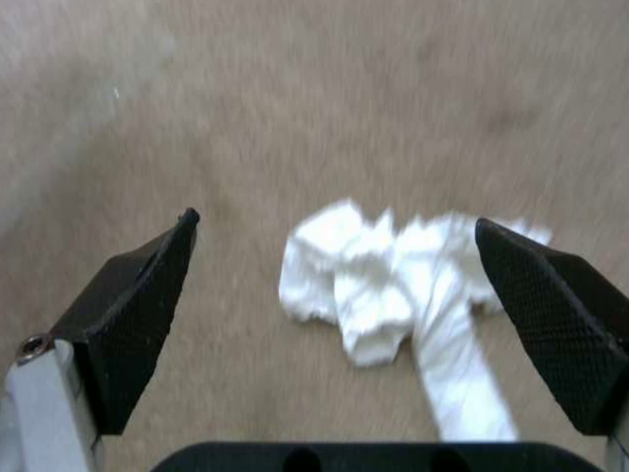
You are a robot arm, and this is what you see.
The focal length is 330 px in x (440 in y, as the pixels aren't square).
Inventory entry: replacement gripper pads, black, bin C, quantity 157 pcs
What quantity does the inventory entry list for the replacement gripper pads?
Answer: 157 pcs
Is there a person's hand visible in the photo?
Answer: No
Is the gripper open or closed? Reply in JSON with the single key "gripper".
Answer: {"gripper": "open"}
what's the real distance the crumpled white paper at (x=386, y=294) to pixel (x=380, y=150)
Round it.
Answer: Roughly 9 cm in a straight line.
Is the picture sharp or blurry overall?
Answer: Somewhat blurry
